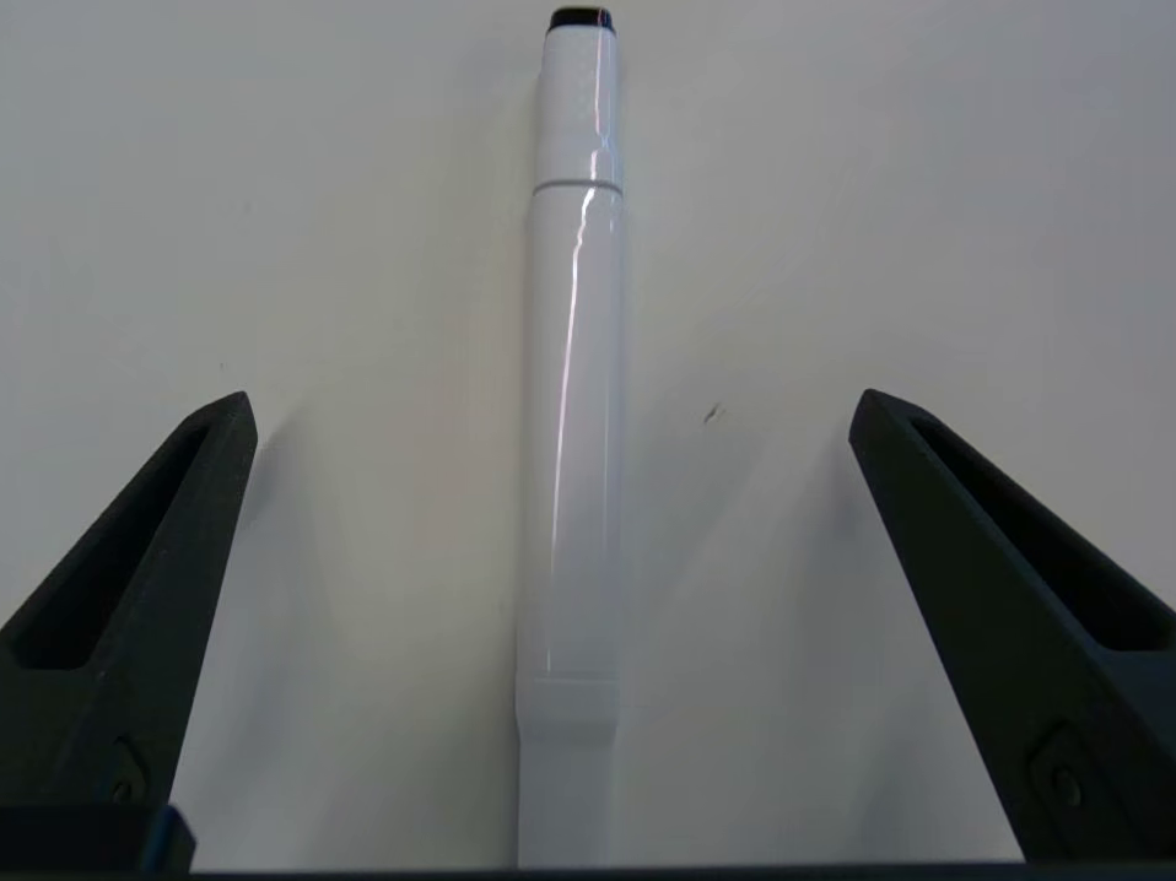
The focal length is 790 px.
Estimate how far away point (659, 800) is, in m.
0.126
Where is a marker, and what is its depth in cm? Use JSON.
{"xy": [566, 679], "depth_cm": 12.1}
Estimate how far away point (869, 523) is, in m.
0.135
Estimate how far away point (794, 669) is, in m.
0.130
